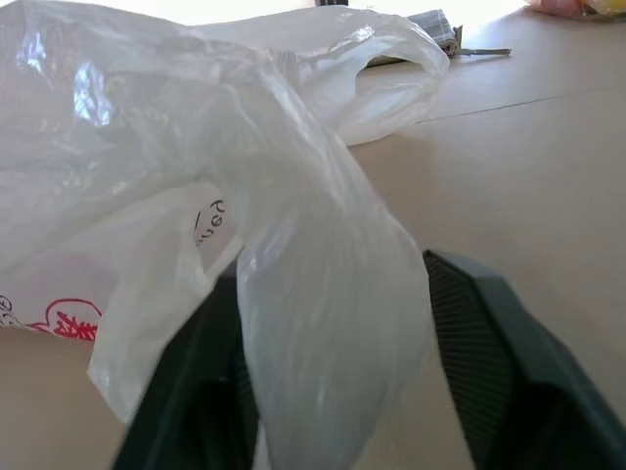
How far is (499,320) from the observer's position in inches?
2.60

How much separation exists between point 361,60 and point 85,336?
250 mm

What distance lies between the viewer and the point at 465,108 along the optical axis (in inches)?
12.60

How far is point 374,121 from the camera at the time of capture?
0.963ft

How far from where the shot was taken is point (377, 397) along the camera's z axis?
0.07 meters

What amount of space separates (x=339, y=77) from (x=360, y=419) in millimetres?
270

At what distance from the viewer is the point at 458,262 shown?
82 millimetres

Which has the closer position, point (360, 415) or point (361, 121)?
point (360, 415)

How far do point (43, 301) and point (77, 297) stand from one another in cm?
1.6

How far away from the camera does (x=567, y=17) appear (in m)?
0.48

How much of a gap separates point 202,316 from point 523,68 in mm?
416

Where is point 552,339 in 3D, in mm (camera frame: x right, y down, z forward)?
(39, 17, 63)

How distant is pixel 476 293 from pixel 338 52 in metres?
0.25

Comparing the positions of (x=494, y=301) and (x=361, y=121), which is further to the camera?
(x=361, y=121)

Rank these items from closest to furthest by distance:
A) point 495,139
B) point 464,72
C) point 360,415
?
1. point 360,415
2. point 495,139
3. point 464,72

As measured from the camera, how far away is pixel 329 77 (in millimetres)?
287

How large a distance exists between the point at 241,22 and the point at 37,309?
231 mm

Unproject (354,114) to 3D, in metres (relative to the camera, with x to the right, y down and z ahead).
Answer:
(0.031, -0.091, 0.289)

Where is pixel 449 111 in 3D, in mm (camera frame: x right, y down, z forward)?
(113, -103, 320)

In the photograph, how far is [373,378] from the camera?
0.07 meters

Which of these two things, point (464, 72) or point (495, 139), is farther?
point (464, 72)

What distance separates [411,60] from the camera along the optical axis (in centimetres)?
29.9

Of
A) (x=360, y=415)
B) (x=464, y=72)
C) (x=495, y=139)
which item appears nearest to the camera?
(x=360, y=415)
